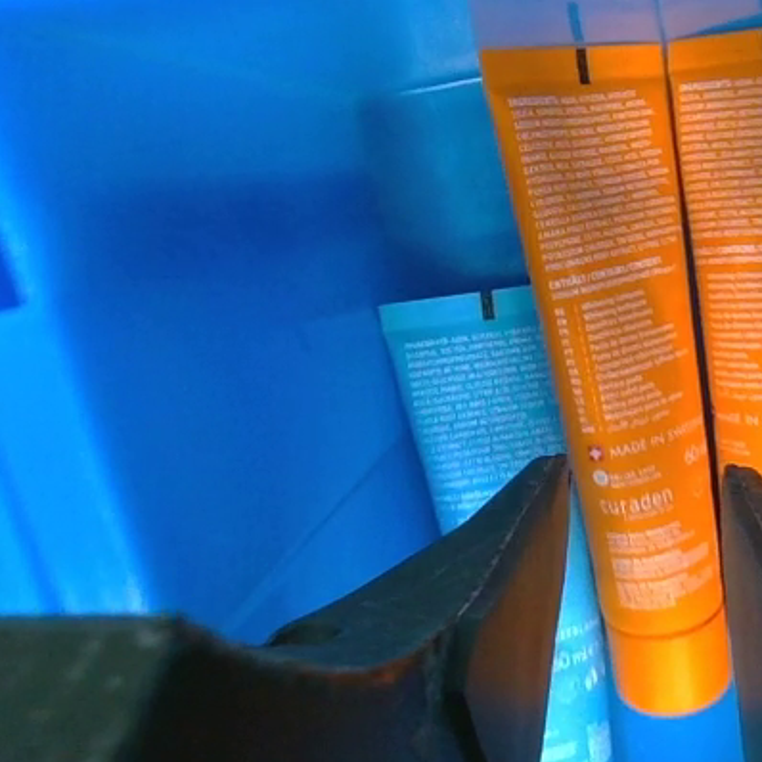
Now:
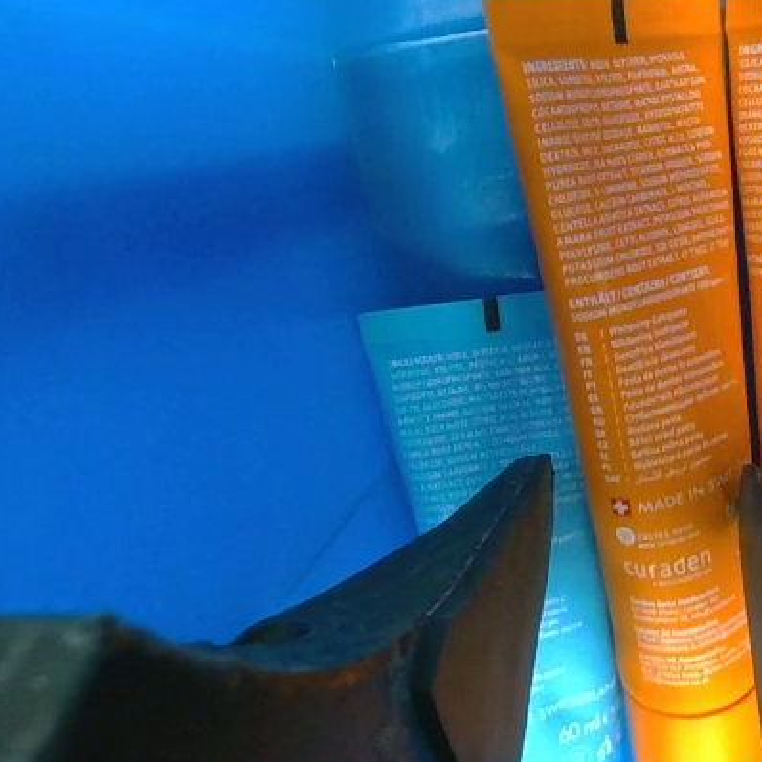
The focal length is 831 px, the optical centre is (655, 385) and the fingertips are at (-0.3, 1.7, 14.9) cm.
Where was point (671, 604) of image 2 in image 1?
[640, 535]
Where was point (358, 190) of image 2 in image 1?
[376, 205]
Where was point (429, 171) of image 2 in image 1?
[435, 188]
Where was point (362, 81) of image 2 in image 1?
[382, 119]
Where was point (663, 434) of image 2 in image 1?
[628, 391]
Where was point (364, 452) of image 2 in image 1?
[382, 421]
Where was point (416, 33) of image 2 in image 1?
[424, 82]
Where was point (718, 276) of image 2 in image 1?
[669, 265]
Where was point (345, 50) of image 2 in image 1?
[370, 96]
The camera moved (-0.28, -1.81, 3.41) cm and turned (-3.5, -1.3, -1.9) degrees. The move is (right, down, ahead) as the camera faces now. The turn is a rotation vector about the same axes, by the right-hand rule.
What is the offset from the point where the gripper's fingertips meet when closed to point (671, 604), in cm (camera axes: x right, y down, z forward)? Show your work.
Same point in image 1: (640, 535)
Lens distortion: small
Without the rotation = (640, 535) rotated by (3.5, 1.3, 1.9) degrees = (655, 483)
Disparity in y = 483 − 604 = -121 px
Pixels from centre = 483 − 385 = 98 px
Depth = (focal length × move down − pixels from centre × move ahead) ÷ disparity = (831 × (-1.81) − 98 × 3.41) ÷ (-121) = (-1504.11 − 334.18) ÷ (-121) = -1838.29 ÷ (-121) = 15.2 cm
Right of the camera = (x − centre x) × depth ÷ focal length = (671 − 655) × 15.2 ÷ 831 = 0.3 cm
Down from the camera = (y − centre y) × depth ÷ focal length = (604 − 385) × 15.2 ÷ 831 = 4.0 cm
Offset = (right, down, depth) − fingertips = (0.3, 4.0, 15.2) − (-0.3, 1.7, 14.9) = (0.6, 2.3, 0.3) cm
Would closing now pinch that exact spot? maybe
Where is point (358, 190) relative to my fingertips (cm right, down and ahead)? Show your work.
Same point in image 1: (376, 205)
Lens distortion: small
Without the rotation = (376, 205) rotated by (3.5, 1.3, 1.9) degrees = (400, 144)
Disparity in y = 144 − 190 = -46 px
Pixels from centre = 144 − 385 = -241 px
Depth = (focal length × move down − pixels from centre × move ahead) ÷ disparity = (831 × (-1.81) − (-241) × 3.41) ÷ (-46) = (-1504.11 − (-821.81)) ÷ (-46) = -682.3 ÷ (-46) = 14.8 cm
Right of the camera = (x − centre x) × depth ÷ focal length = (358 − 655) × 14.8 ÷ 831 = -5.3 cm
Down from the camera = (y − centre y) × depth ÷ focal length = (190 − 385) × 14.8 ÷ 831 = -3.5 cm
Offset = (right, down, depth) − fingertips = (-5.3, -3.5, 14.8) − (-0.3, 1.7, 14.9) = (-5.0, -5.2, -0.1) cm
Would closing now pinch that exact spot? no
